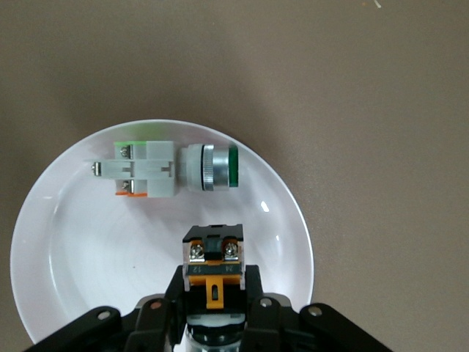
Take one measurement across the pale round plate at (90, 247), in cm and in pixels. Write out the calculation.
Actual size: about 17.3 cm
Edge pixels: (12, 240), (297, 205)
Size in pixels = sqrt((297 - 12)^2 + (240 - 205)^2) = 287 px
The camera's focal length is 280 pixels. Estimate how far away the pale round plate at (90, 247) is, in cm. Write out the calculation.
Distance from the camera = focal length * actual size / size in pixels = 280 * 17.3 / 287 = 16.9 cm
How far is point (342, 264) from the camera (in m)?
0.187
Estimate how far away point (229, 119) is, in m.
0.179
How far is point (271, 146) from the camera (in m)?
0.181
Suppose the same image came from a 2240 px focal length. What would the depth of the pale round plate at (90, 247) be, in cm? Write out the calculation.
Distance from the camera = focal length * actual size / size in pixels = 2240 * 17.3 / 287 = 135.0 cm
